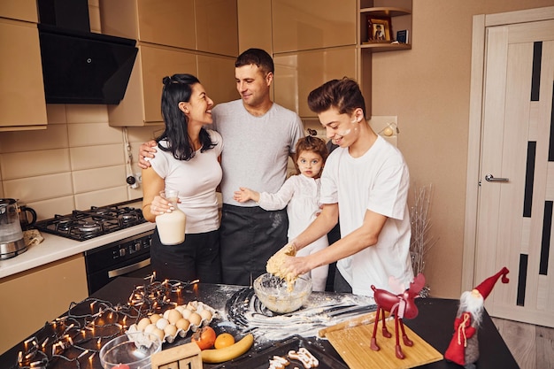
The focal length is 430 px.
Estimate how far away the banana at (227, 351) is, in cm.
117.7
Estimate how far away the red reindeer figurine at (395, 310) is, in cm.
113.1
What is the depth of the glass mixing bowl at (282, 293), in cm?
146.1
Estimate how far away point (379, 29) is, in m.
3.17
